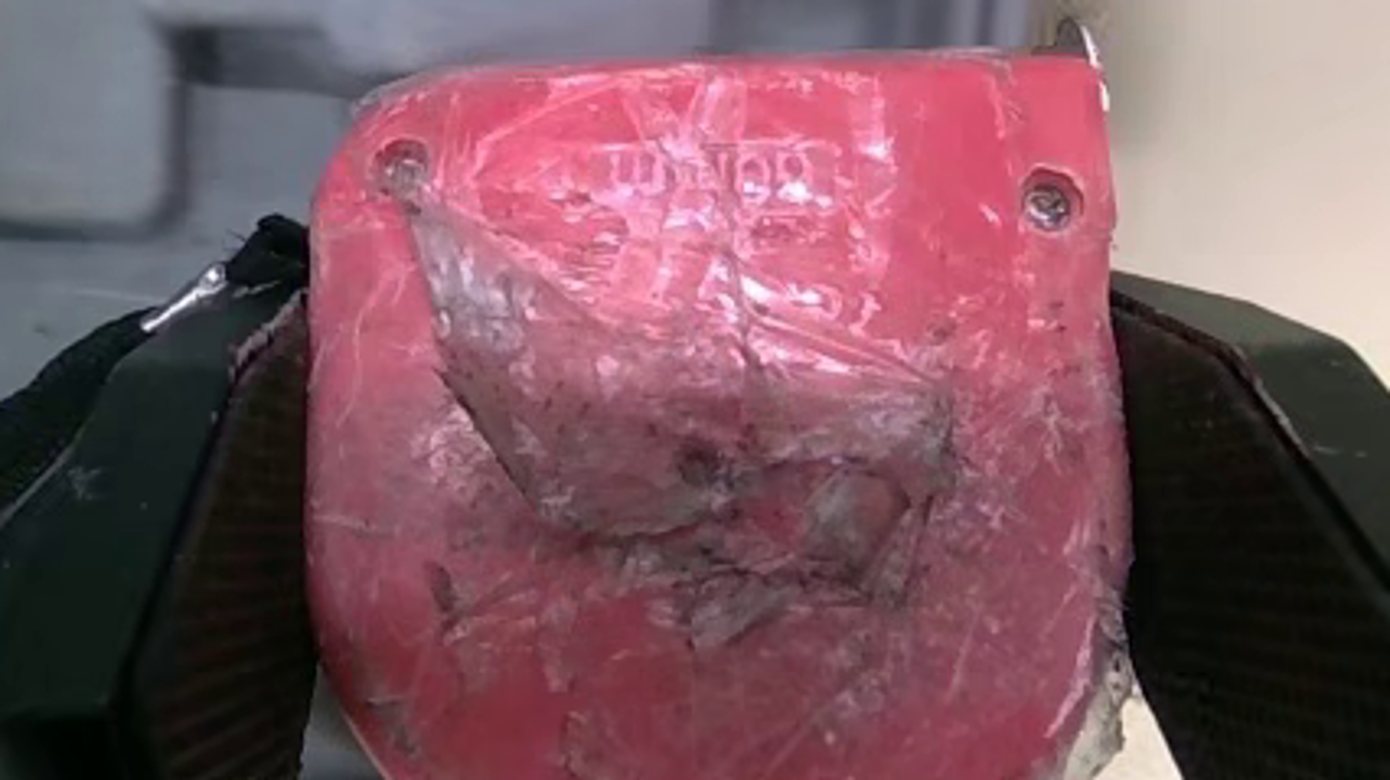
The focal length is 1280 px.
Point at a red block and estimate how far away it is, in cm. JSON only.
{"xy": [722, 530], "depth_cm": 7.9}
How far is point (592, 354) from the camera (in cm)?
8.0
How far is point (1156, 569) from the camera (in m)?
0.086
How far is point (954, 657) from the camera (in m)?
0.079
